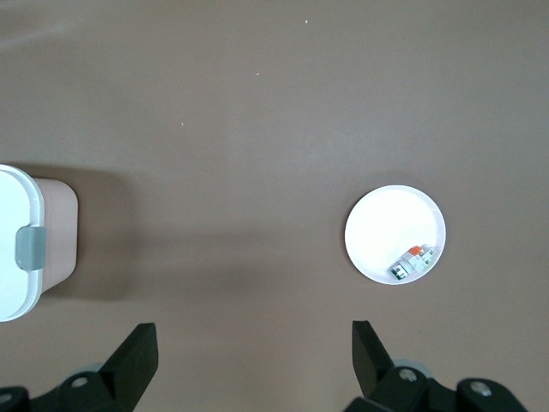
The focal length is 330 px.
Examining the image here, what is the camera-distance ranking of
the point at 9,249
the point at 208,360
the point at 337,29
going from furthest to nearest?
the point at 208,360
the point at 337,29
the point at 9,249

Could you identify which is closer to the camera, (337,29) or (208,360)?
(337,29)

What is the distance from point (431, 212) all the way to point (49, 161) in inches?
28.86

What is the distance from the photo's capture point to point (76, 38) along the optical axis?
61.6 cm

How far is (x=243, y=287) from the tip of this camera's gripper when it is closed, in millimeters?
489

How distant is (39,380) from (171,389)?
10.70 inches

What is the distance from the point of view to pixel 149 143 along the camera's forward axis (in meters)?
0.626

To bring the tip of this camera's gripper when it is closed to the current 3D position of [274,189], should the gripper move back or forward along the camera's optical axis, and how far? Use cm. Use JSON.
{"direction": "forward", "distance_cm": 46.1}

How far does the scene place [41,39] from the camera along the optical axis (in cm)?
61.8

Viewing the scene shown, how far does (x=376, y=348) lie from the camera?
0.122 m

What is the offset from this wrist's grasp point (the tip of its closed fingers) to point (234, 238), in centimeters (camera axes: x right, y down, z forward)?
(-6.9, -0.1, 47.0)

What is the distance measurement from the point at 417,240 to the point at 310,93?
0.338 metres

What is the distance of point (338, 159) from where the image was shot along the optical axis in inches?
24.32

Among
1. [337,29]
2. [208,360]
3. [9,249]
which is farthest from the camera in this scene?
[208,360]

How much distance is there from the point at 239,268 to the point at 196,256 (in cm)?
8.7

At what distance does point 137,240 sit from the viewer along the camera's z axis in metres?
0.640

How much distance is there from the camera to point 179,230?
63.6 centimetres

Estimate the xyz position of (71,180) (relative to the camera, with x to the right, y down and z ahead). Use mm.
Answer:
(-395, -52, 635)

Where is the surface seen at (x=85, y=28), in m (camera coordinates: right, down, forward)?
(-0.357, -0.334, 0.614)

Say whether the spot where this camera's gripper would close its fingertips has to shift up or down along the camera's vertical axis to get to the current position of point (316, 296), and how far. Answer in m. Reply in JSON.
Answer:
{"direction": "down", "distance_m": 0.111}

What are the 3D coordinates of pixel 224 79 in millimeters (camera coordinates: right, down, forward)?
(-97, -237, 613)

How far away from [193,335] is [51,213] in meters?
0.336

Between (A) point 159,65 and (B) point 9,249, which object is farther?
(A) point 159,65

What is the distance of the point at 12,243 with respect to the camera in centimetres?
48.9

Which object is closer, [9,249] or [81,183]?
[9,249]

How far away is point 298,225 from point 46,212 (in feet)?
1.371

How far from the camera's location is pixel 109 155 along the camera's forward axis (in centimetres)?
63.0
